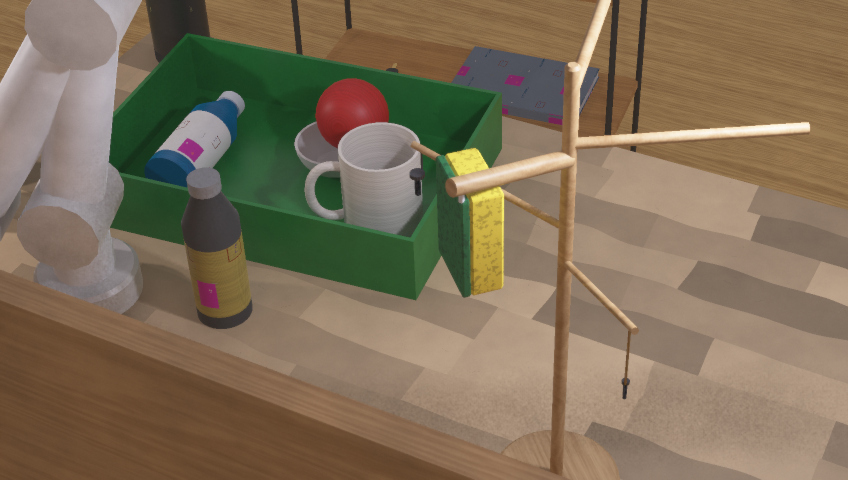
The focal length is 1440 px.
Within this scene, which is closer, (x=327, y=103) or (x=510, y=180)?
(x=510, y=180)

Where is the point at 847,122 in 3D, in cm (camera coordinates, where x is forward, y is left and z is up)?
(313.0, -92.0, 25.5)

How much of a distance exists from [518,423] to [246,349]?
271 mm

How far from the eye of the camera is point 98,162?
4.253ft

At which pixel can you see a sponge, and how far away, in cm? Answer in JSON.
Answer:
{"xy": [470, 227], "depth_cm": 97.0}

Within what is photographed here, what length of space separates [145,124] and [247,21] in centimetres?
198.0

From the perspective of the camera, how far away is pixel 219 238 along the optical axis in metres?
1.311

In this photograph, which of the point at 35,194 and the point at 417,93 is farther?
the point at 417,93

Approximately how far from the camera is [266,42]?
345.2cm

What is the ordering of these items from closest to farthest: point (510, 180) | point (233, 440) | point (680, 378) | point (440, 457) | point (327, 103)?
point (440, 457) → point (233, 440) → point (510, 180) → point (680, 378) → point (327, 103)

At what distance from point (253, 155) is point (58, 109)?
1.195ft

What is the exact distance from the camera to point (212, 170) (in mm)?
1304

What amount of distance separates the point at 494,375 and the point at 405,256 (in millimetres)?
145

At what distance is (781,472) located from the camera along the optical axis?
1.224m

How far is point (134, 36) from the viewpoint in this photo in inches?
137.47

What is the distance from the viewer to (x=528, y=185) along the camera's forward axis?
60.46 inches

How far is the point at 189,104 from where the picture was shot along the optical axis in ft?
5.468

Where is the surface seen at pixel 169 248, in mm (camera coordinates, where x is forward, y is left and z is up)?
(1475, 261, -9)
